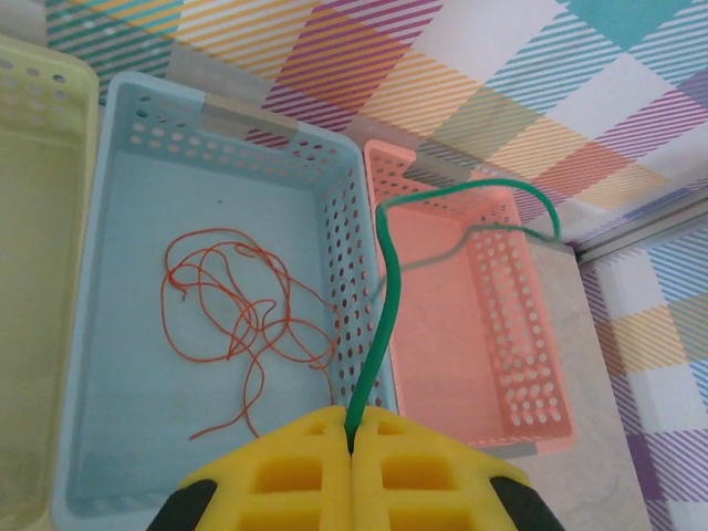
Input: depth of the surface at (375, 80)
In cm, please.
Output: 39.6 cm
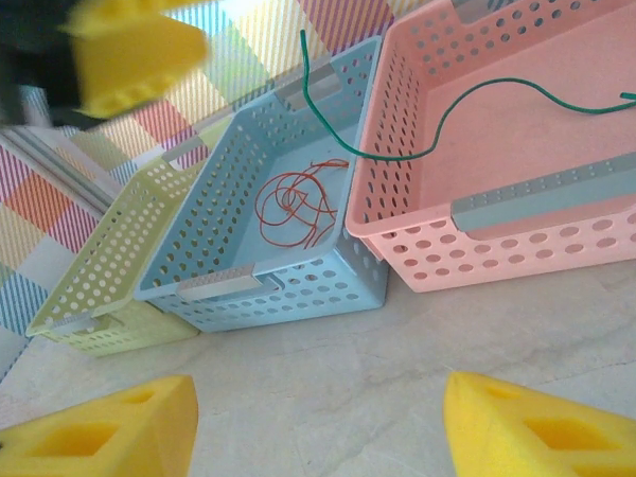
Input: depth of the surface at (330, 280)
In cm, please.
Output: 28.2 cm
